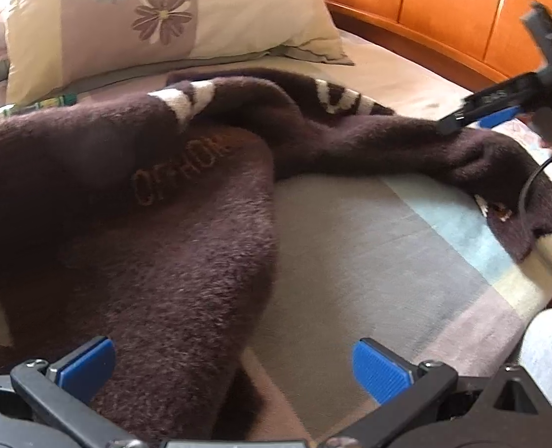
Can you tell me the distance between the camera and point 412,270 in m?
0.316

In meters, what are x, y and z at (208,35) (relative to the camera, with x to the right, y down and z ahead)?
(-0.109, -0.334, 0.579)

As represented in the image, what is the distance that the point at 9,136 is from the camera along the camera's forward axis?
0.694 ft

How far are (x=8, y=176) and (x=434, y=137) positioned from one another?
44.7cm

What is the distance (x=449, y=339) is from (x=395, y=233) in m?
0.118

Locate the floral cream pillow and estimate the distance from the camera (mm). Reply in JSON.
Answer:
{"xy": [169, 4], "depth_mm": 525}

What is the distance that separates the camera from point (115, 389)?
0.540 ft

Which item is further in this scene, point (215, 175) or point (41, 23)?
point (41, 23)

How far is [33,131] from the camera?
0.735 feet

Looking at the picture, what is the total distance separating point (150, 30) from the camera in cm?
52.7

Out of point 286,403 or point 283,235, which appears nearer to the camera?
point 286,403

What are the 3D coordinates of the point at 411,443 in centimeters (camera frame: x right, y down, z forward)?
(2.7, 4.0, 5.7)

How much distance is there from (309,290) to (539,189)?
30.5 centimetres

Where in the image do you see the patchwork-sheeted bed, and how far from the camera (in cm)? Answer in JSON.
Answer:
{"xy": [386, 236], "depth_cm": 34.3}

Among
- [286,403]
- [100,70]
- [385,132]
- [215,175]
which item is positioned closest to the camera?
[286,403]

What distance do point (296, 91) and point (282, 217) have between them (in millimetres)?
202

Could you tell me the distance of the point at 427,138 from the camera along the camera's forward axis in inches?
16.67

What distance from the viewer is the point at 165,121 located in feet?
0.952

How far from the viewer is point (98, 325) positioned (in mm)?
194
